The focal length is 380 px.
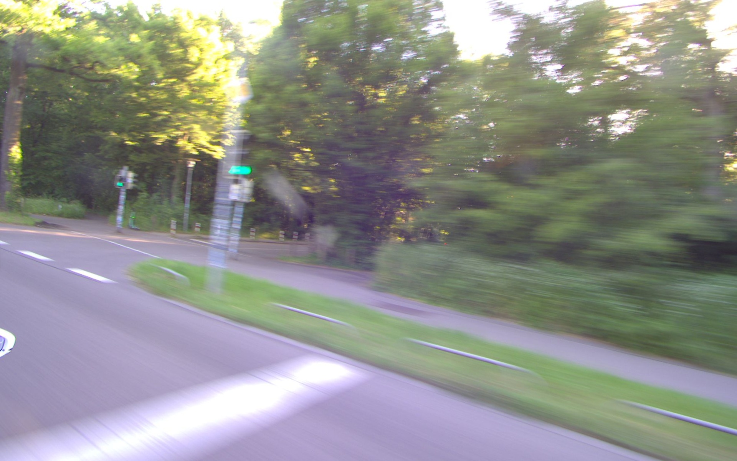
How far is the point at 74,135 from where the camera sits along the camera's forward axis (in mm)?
35786

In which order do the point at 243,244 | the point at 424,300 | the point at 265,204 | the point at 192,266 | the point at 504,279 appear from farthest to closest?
the point at 265,204, the point at 243,244, the point at 192,266, the point at 424,300, the point at 504,279

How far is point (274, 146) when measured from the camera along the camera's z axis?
609 inches

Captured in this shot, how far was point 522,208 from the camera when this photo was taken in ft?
27.4

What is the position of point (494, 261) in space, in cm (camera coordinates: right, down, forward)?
(299, 49, 911)

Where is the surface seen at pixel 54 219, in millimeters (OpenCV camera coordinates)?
(-18461, -1226, 22155)

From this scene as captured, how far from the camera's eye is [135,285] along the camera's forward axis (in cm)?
776

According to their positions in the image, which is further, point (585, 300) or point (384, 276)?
point (384, 276)

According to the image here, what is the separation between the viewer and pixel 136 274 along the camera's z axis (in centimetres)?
871

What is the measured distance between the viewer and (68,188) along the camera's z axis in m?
39.6

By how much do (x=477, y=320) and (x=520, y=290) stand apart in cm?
129

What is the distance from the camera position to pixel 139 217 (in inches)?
903

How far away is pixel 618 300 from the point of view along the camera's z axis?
7.23 m

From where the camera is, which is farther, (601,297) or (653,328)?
(601,297)

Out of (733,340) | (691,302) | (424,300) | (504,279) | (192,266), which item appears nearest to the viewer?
(733,340)

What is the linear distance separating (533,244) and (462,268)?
1.72 meters

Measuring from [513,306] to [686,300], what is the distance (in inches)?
126

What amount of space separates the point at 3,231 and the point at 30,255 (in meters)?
6.13

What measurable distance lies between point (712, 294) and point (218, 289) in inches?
357

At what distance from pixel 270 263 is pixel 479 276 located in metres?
8.80

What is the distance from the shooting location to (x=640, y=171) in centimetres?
834

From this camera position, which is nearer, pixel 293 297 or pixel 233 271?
pixel 293 297

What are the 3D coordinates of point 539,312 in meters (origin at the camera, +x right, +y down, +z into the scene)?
(3.68, 1.50, 8.23)
